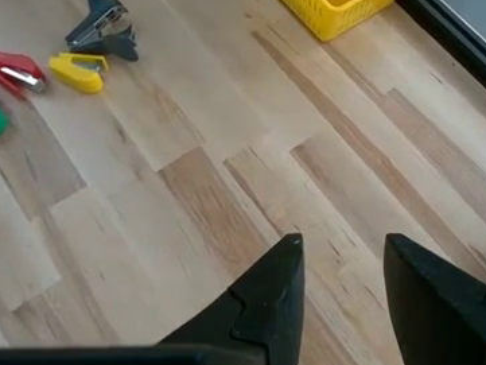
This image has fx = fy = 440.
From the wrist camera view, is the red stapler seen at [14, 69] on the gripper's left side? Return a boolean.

true

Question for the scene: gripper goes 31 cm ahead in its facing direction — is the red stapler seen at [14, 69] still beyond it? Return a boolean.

false

